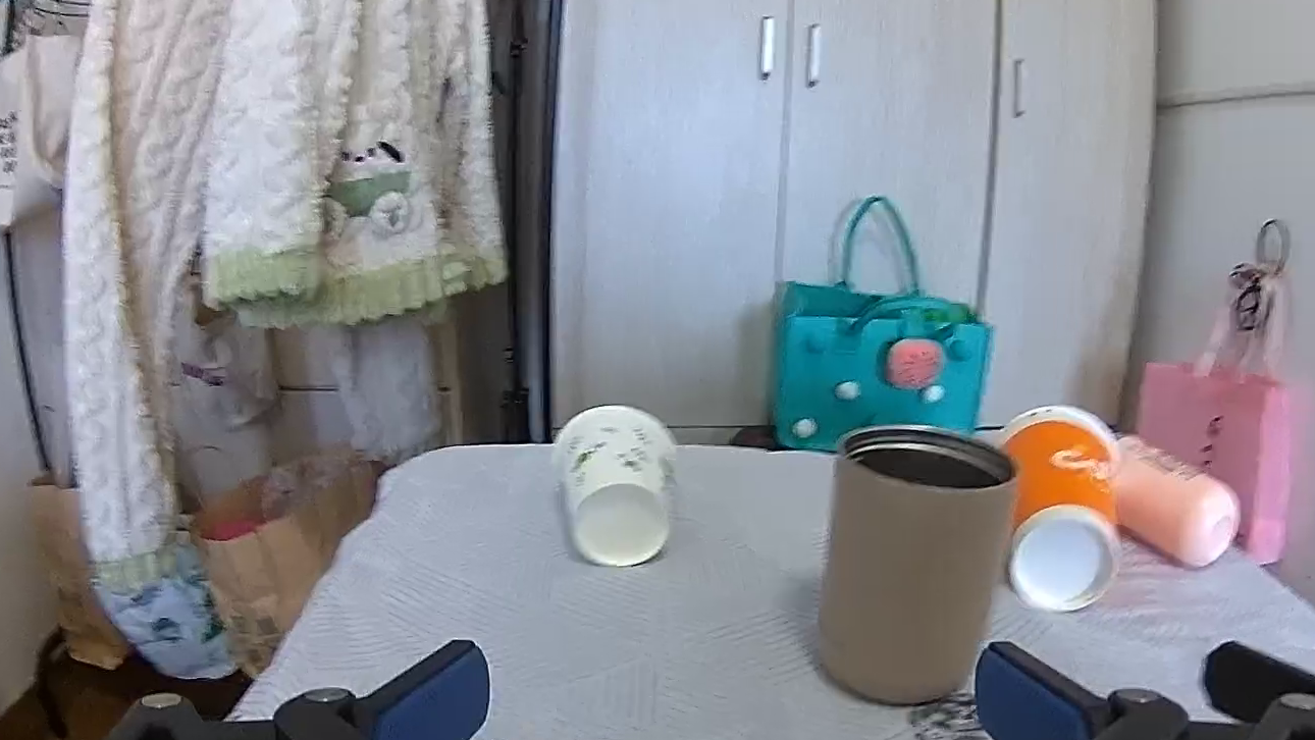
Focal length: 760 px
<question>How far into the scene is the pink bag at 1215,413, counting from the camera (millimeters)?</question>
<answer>about 983 millimeters</answer>
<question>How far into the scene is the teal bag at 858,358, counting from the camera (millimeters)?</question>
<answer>about 1004 millimeters</answer>
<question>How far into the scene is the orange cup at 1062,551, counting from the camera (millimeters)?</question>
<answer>about 383 millimeters</answer>
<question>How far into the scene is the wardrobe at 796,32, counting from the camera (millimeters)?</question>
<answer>about 1015 millimeters</answer>
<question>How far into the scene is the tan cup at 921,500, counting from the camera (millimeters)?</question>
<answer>about 275 millimeters</answer>
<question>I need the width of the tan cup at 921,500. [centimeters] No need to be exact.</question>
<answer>about 7 centimeters</answer>
